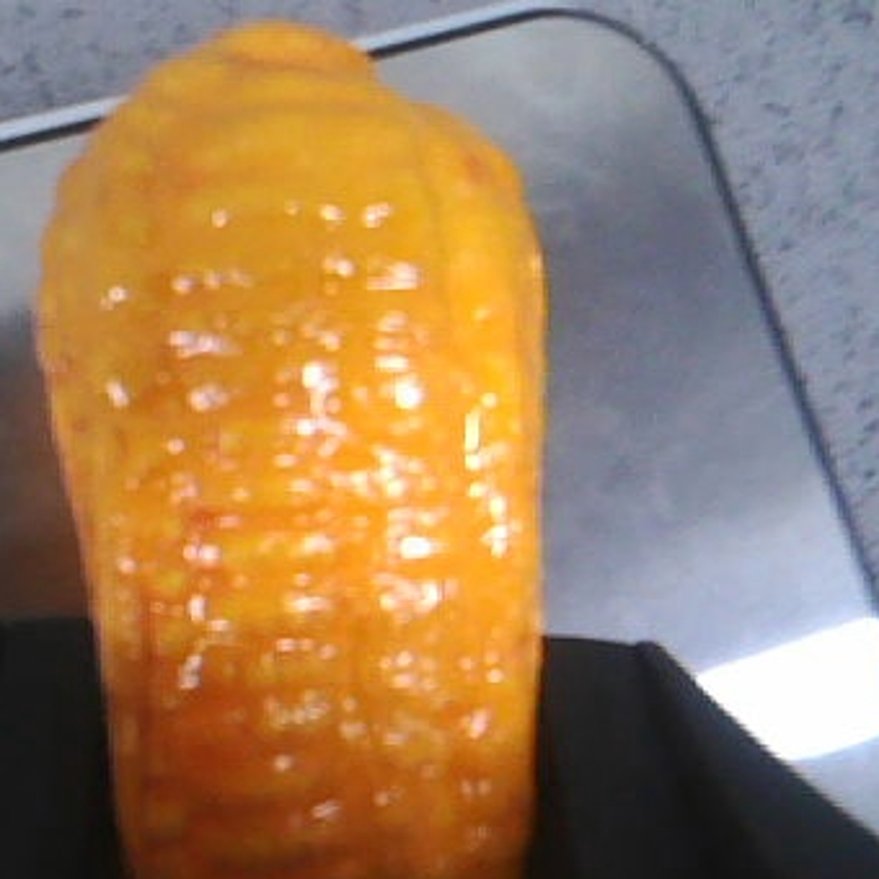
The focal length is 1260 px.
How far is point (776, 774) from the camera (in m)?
0.091
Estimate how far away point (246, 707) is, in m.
0.090
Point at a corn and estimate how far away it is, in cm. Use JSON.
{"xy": [293, 296], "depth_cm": 9.0}
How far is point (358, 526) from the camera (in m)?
0.091
